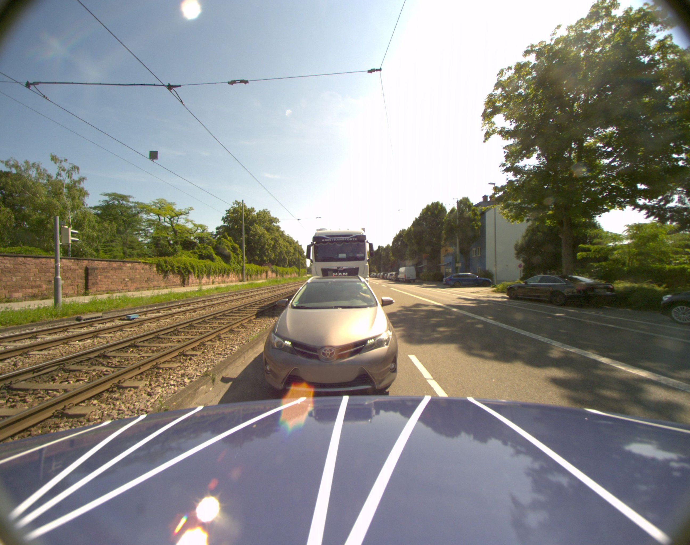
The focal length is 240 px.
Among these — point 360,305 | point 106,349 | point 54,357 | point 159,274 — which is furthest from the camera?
point 159,274

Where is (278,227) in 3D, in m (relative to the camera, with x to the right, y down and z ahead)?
(-18.15, -12.86, 64.76)

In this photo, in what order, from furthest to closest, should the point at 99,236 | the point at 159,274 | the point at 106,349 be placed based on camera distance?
the point at 99,236 → the point at 159,274 → the point at 106,349

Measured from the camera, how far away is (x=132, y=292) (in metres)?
16.4

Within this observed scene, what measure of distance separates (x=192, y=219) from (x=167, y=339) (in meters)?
40.8

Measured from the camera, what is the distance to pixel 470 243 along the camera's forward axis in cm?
2996

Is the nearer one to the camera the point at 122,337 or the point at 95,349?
the point at 95,349

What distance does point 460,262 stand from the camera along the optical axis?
35.2 m

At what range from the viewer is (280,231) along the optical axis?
213 feet

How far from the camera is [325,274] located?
33.2 feet

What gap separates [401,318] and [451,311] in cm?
251

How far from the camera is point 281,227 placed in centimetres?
6479

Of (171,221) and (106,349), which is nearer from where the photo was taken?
(106,349)

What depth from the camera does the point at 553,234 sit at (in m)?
18.8

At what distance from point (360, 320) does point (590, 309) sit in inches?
503

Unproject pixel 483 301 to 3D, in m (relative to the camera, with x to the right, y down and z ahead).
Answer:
(7.62, 1.46, 13.43)

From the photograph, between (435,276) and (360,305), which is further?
(435,276)

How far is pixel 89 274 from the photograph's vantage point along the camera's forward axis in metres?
13.5

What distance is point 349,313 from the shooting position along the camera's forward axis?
3899 millimetres

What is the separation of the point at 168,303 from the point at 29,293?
19.3 ft

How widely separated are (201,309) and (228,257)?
20276mm

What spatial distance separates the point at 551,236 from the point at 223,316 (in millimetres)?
23366

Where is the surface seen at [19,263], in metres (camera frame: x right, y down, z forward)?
(-14.49, -0.53, 10.73)
